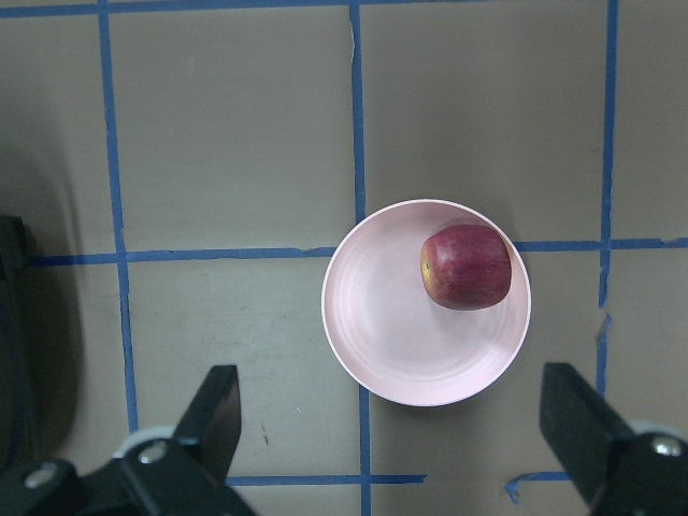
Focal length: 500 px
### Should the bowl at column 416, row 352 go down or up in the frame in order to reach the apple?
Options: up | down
up

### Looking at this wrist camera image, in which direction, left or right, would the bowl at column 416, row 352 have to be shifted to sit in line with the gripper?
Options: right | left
left

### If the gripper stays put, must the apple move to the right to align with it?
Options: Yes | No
No

